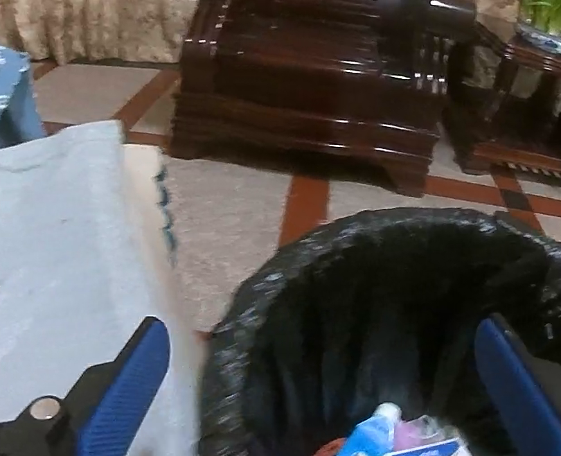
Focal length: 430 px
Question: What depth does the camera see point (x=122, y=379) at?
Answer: About 9.1 cm.

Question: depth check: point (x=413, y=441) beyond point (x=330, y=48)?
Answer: No.

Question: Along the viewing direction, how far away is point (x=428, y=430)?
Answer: About 42.3 cm.

